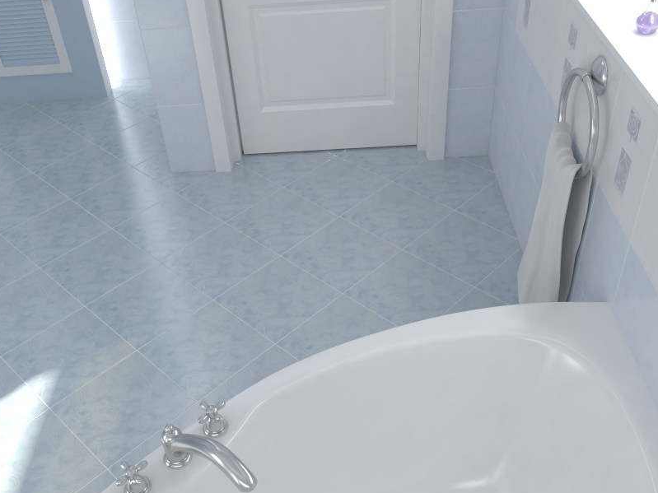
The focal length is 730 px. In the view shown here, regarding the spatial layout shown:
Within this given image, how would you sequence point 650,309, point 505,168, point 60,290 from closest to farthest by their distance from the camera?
point 650,309 < point 60,290 < point 505,168

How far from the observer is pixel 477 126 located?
10.5 feet

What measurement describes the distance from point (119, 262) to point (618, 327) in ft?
6.06

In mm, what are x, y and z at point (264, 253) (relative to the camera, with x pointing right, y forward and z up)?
(-249, 2829, -29)

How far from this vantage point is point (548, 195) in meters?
2.15

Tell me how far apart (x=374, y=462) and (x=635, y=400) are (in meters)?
0.66

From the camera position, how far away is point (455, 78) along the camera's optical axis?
3.07 meters

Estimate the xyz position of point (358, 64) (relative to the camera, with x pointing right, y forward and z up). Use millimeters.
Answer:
(126, 3145, 776)

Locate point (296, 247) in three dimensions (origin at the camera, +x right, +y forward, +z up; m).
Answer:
(-0.13, 2.85, 0.00)

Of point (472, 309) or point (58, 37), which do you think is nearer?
point (472, 309)

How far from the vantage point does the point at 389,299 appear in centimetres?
259

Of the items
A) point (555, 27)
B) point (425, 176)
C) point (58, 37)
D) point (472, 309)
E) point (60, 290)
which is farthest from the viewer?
point (58, 37)

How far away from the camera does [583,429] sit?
1.72m

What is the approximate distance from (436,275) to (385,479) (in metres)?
0.95

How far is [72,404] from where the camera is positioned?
2.28 meters

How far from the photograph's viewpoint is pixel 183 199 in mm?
3150

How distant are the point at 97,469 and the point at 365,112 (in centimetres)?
192

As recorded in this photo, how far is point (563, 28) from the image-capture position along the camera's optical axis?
7.07ft

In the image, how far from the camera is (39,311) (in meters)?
2.63

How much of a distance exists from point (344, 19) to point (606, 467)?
2.07m

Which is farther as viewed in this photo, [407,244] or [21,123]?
[21,123]

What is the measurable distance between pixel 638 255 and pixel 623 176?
201 mm

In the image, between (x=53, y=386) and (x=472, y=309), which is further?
(x=472, y=309)
